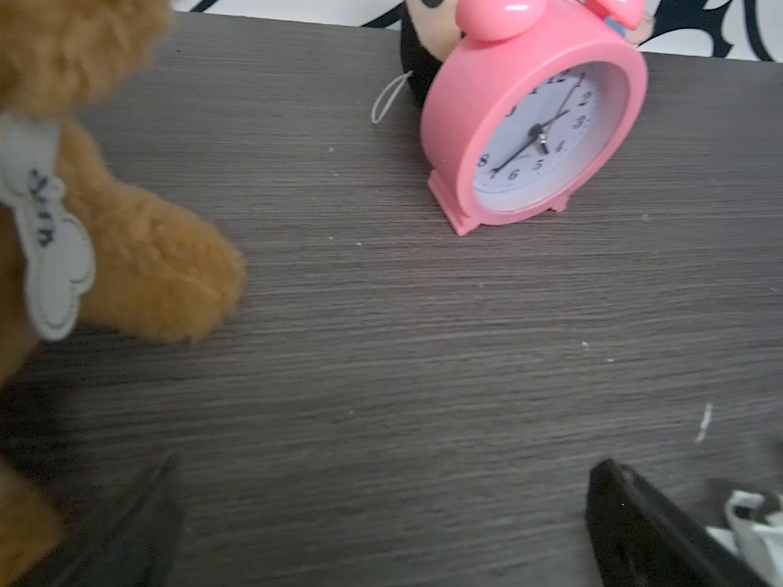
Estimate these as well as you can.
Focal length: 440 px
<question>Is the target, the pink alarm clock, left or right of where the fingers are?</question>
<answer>Relative to my fingers, the pink alarm clock is on my right.</answer>
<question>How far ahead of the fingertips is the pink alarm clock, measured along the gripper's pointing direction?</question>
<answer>Ignoring sideways offset, the pink alarm clock is ahead of the fingertips along the gripper's pointing direction by 12.3cm.</answer>
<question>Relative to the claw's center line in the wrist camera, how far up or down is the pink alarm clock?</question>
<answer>For the arm to point straight at the pink alarm clock, its up/down shift in the gripper's own frame is 7.0cm up.</answer>
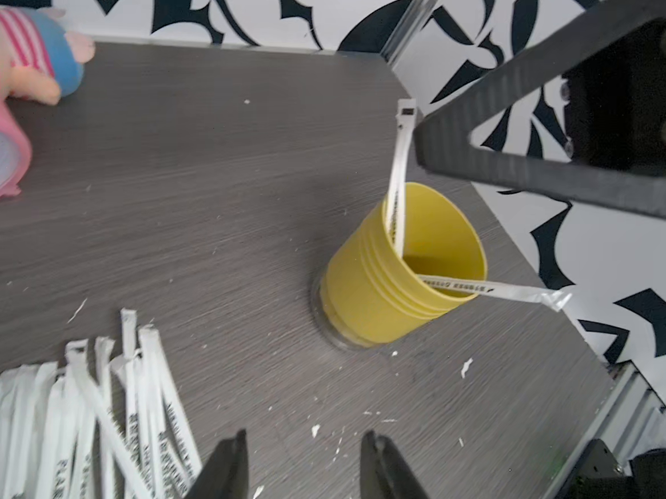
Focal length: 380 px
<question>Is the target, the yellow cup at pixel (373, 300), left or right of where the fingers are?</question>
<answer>Relative to my fingers, the yellow cup is on my right.</answer>
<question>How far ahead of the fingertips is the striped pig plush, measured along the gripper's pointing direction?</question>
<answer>Ignoring sideways offset, the striped pig plush is ahead of the fingertips along the gripper's pointing direction by 33.6cm.</answer>
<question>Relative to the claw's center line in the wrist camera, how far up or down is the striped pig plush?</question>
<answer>For the arm to point straight at the striped pig plush, its up/down shift in the gripper's own frame is 7.3cm up.</answer>
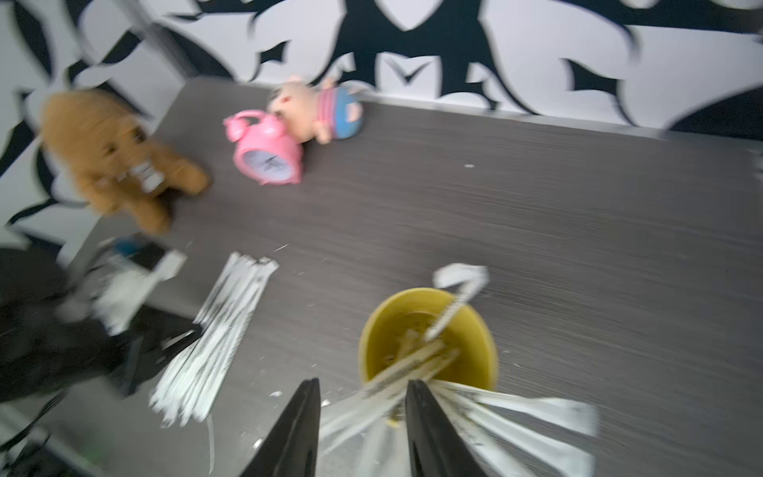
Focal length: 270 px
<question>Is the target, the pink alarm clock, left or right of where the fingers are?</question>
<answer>Relative to my fingers, the pink alarm clock is on my left.</answer>
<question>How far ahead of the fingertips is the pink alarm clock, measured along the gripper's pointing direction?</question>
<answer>Ignoring sideways offset, the pink alarm clock is ahead of the fingertips along the gripper's pointing direction by 39.3cm.</answer>
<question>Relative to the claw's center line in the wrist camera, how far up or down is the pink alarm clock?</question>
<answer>For the arm to point straight at the pink alarm clock, its up/down shift in the gripper's own frame is 0.8cm up.</answer>
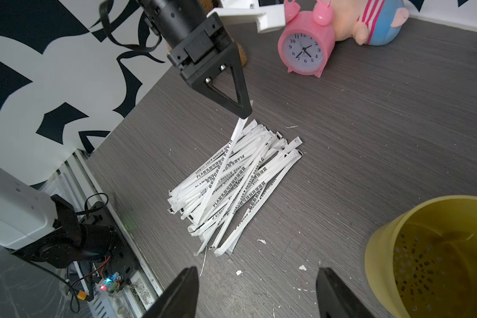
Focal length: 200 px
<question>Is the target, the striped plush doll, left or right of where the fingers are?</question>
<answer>Relative to my fingers, the striped plush doll is on my right.</answer>
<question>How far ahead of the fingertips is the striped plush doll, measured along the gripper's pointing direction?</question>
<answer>Ignoring sideways offset, the striped plush doll is ahead of the fingertips along the gripper's pointing direction by 37.2cm.</answer>
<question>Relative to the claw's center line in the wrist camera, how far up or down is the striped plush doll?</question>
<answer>For the arm to point straight at the striped plush doll, its up/down shift in the gripper's own frame is 15.2cm up.</answer>
